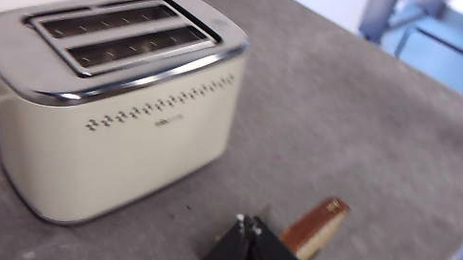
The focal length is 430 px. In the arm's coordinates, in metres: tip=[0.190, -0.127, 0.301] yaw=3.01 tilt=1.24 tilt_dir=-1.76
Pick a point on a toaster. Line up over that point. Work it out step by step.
Toaster: pixel (113, 90)
Where the gripper would land: below the image
Error right in the image ≈ -0.098 m
Error up in the image ≈ 0.227 m
Image right, in the arm's axes = (cos(yaw), sin(yaw)) = (cos(3.01), sin(3.01)) = (-0.991, 0.131)
Image up, in the arm's axes = (-sin(yaw), cos(yaw)) = (-0.131, -0.991)
Move = error right × image right + error up × image up = -0.098 × (-0.991, 0.131) + 0.227 × (-0.131, -0.991) = (0.067, -0.238) m
Goal = tip + move = (0.190, -0.127) + (0.067, -0.238) = (0.257, -0.365) m
Length of the move = √(0.067² + (-0.238)²) = 0.247 m
Already lined up (within 0.02 m)? 0.247 ≥ 0.02, so no
